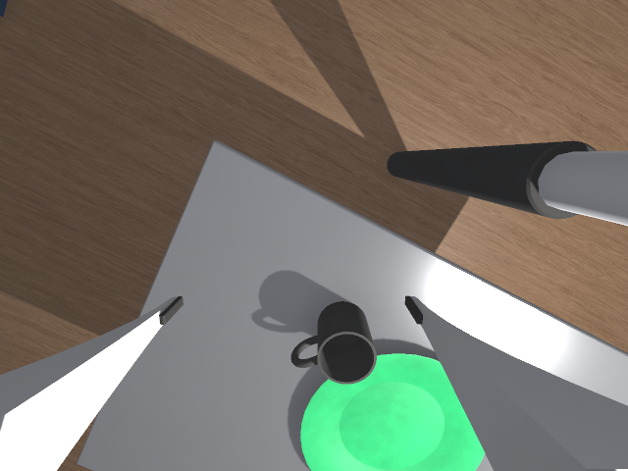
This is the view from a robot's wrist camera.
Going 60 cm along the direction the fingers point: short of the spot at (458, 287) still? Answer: no
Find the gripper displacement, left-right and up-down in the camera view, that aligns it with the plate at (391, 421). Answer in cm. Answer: Approximately 11.9 cm right and 30.9 cm down.
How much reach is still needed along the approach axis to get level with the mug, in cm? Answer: 26.2 cm ahead.
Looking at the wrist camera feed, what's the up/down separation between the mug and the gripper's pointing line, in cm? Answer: 18.8 cm down in the tool frame.
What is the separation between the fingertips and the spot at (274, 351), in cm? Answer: That's about 34.7 cm.
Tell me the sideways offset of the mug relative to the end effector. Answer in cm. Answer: 4.3 cm right, roughly.
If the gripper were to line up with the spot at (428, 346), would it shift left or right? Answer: Right, no doubt.
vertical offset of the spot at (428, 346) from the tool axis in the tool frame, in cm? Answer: Looks like 19.0 cm down.
